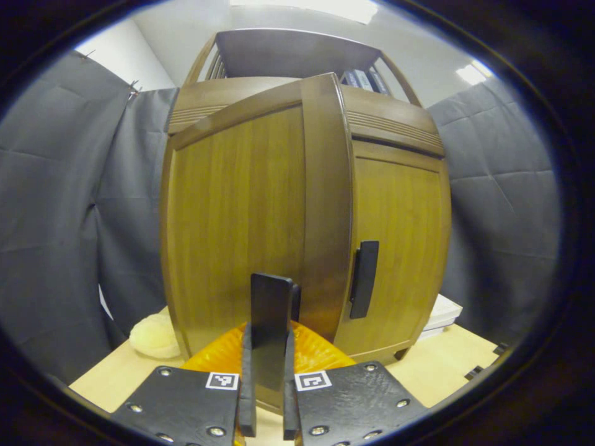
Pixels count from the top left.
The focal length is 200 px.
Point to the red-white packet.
Not in this picture
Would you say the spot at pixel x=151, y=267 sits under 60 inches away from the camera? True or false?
True
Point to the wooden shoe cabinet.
x=395, y=130
